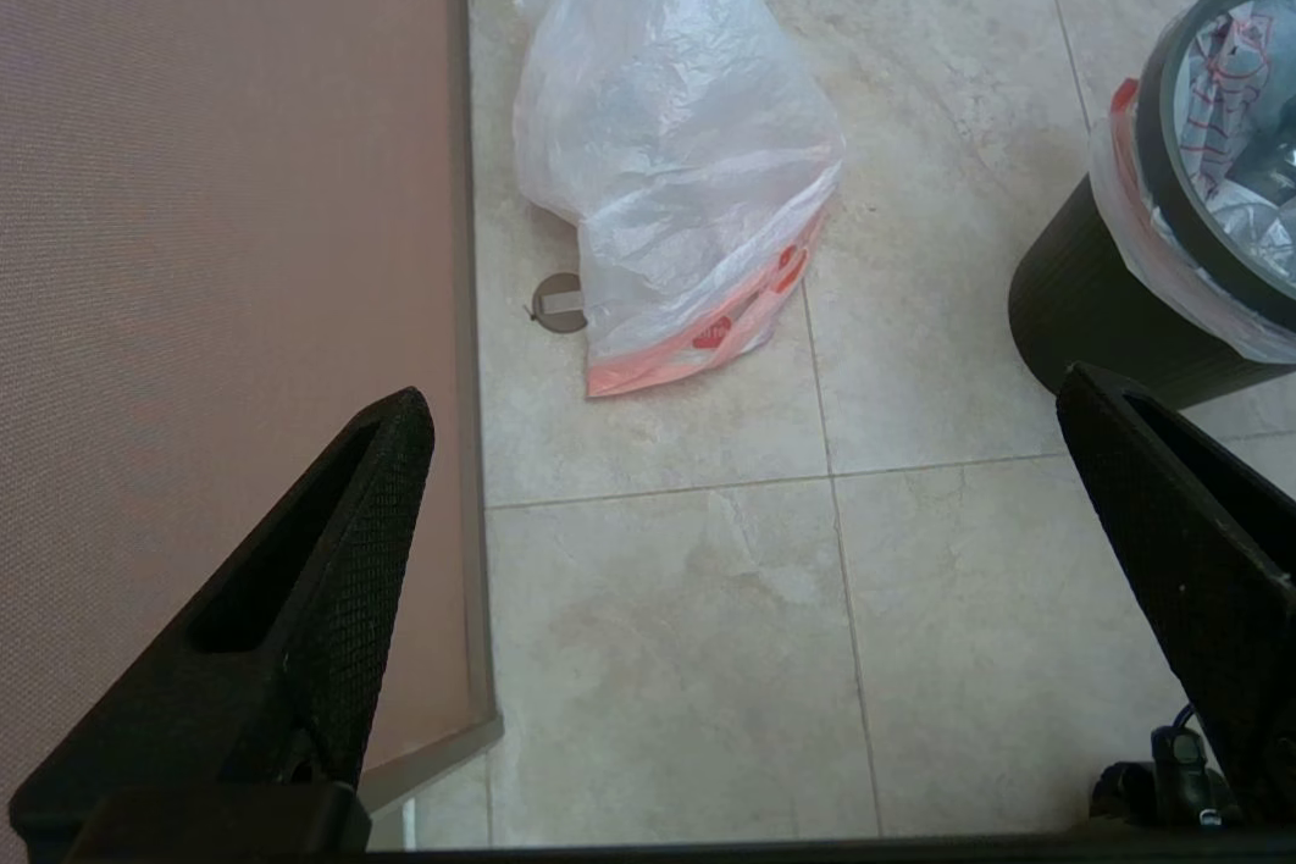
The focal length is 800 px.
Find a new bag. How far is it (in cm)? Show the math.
Position in the image: (681, 167)
Opposite edges: (542, 207), (835, 113)
Size in pixels = √((835 - 542)² + (207 - 113)²) = 308 px
True size ≈ 26.5 cm
Depth = focal length · true size / size in pixels = 800 · 26.5 / 308 = 68.8 cm
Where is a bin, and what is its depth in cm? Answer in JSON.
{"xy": [1076, 309], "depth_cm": 60.6}
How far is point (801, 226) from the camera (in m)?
0.690
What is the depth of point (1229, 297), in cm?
45.0
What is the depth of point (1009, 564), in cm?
67.2
